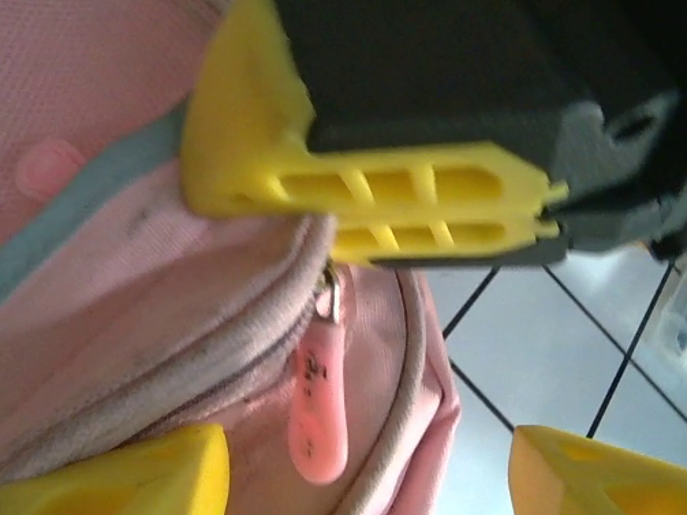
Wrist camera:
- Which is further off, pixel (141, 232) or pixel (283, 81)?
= pixel (141, 232)
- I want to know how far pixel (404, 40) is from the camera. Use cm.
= 7.3
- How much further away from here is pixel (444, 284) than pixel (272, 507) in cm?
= 18.2
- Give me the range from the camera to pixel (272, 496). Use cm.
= 11.2
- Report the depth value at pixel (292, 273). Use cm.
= 9.4
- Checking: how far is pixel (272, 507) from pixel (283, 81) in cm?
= 8.4
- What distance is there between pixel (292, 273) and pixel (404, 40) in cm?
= 4.2
